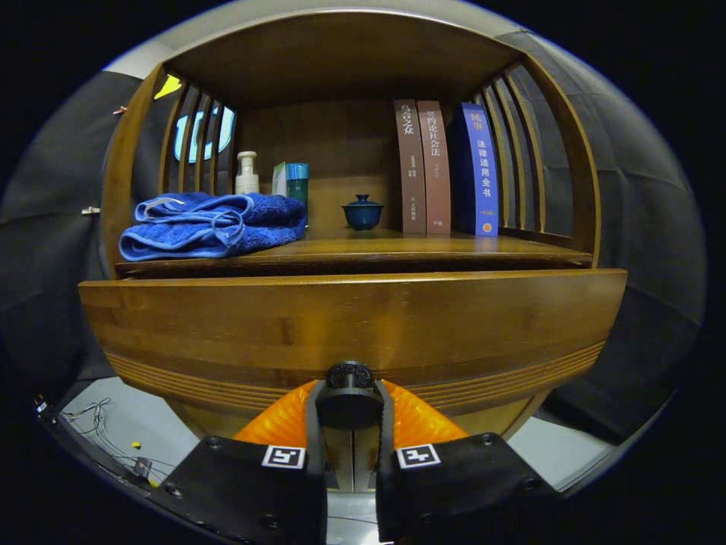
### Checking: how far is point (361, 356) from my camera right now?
It's about 0.142 metres away.

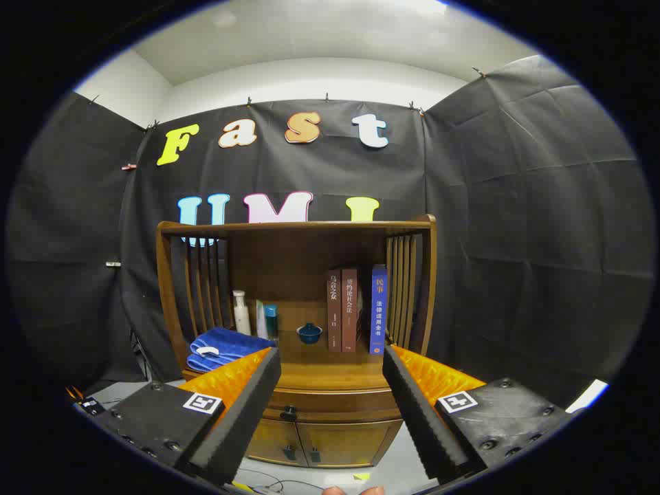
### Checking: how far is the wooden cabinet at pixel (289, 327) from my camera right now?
It's about 0.723 metres away.

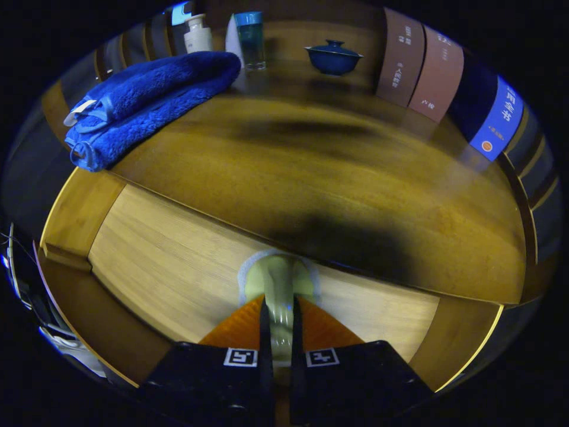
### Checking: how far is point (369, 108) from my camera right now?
It's about 0.134 metres away.

